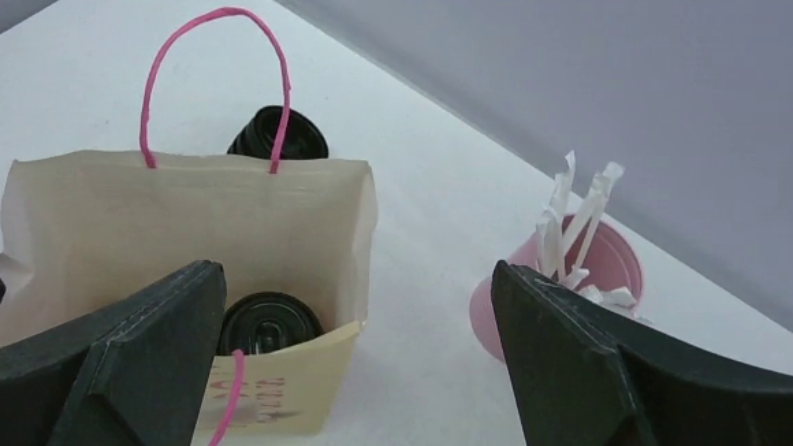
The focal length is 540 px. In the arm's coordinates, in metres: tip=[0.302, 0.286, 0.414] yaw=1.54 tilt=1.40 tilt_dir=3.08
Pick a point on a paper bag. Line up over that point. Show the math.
Paper bag: at (96, 225)
Where the gripper would land: (284, 386)
Error right in the picture ≈ -0.136 m
Error up in the picture ≈ 0.094 m
Picture right, in the arm's axes = (cos(yaw), sin(yaw)) = (cos(1.54), sin(1.54)) = (0.031, 1.000)
Picture up, in the arm's axes = (-sin(yaw), cos(yaw)) = (-1.000, 0.031)
Move = error right × picture right + error up × picture up = -0.136 × (0.031, 1.000) + 0.094 × (-1.000, 0.031) = (-0.098, -0.133) m
Goal = tip + move = (0.302, 0.286) + (-0.098, -0.133) = (0.204, 0.153) m
Distance to move = √((-0.098)² + (-0.133)²) = 0.165 m
Lined up before the move (within 0.02 m)? 0.165 ≥ 0.02, so no
